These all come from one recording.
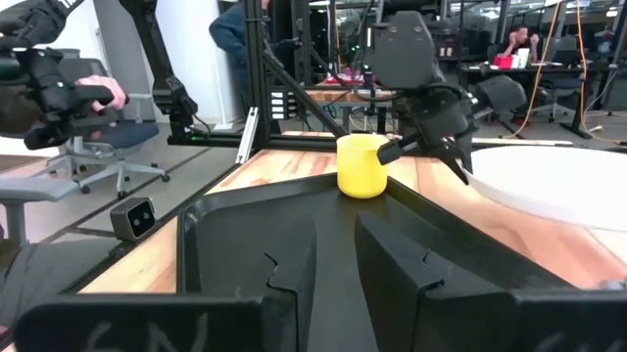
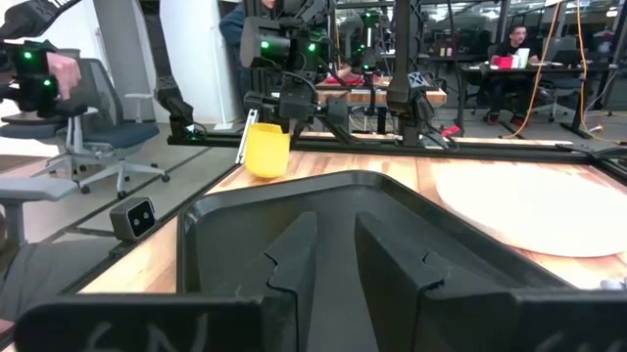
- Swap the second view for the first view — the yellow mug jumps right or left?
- Right
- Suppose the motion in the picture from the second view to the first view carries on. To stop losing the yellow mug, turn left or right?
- Right
